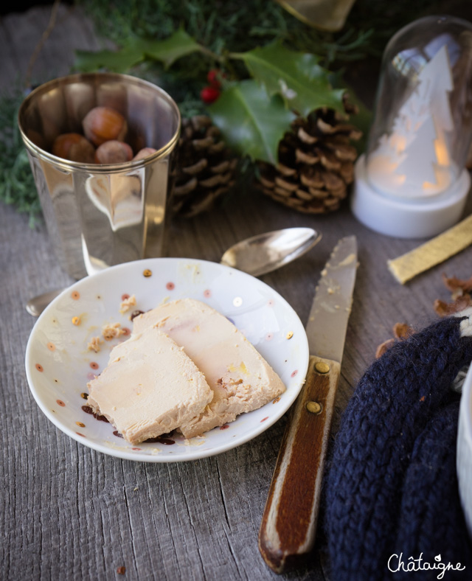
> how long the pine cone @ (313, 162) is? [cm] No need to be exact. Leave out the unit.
6
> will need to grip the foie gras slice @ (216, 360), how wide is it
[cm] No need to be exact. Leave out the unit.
6
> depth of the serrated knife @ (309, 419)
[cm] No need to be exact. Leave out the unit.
32
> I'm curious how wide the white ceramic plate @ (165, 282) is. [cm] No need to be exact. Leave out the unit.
12
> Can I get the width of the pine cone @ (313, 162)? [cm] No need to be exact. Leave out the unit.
4
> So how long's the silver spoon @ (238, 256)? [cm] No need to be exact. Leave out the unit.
15
